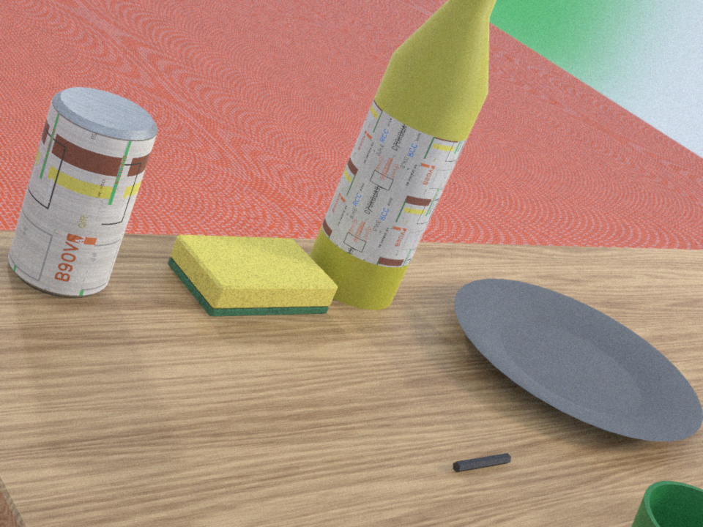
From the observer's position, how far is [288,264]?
79.5 cm

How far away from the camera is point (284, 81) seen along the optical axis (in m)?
4.010

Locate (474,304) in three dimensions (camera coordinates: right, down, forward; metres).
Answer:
(0.101, 0.034, 0.890)

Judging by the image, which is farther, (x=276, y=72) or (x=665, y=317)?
(x=276, y=72)

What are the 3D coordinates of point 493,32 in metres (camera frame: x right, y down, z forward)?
(0.858, -1.392, 6.484)

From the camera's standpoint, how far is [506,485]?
69.5 centimetres

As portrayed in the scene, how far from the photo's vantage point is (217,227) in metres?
2.717

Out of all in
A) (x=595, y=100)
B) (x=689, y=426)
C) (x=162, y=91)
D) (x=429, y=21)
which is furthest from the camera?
(x=595, y=100)

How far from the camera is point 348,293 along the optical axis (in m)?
0.829

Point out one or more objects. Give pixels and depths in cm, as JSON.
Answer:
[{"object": "sponge", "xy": [250, 276], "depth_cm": 75.7}]

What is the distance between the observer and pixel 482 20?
0.761 meters

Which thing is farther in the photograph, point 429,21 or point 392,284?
point 392,284

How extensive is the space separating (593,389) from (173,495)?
410mm

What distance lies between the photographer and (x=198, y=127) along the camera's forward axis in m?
3.268

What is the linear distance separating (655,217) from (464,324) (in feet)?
11.958

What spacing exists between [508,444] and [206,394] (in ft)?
0.717

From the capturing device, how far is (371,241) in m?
0.810

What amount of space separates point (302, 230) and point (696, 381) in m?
1.993
